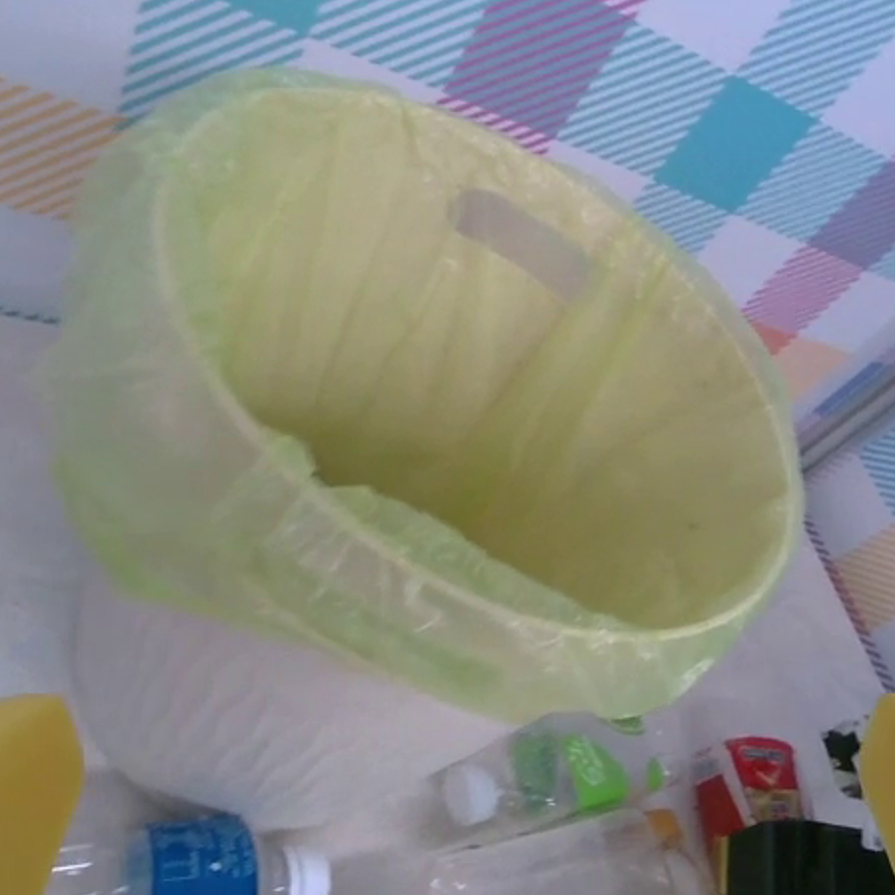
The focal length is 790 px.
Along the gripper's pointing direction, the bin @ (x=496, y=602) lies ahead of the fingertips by 10cm.
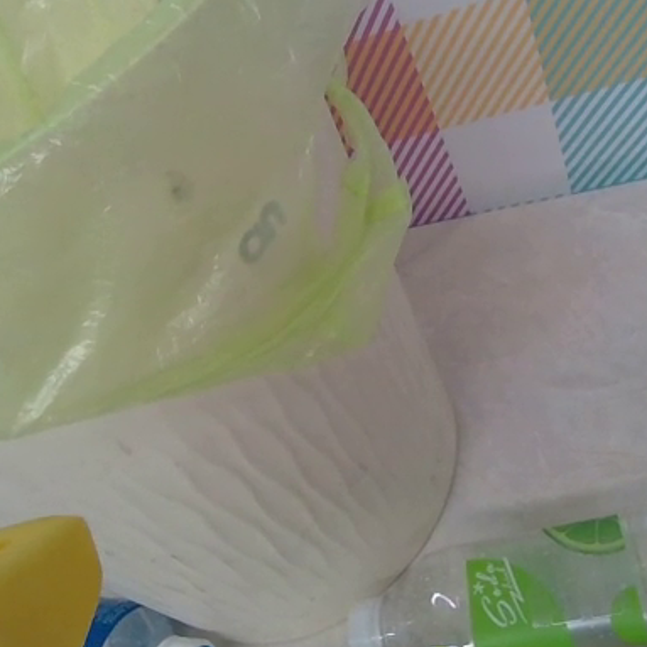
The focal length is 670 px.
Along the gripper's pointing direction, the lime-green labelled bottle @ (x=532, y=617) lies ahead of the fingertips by 12cm.
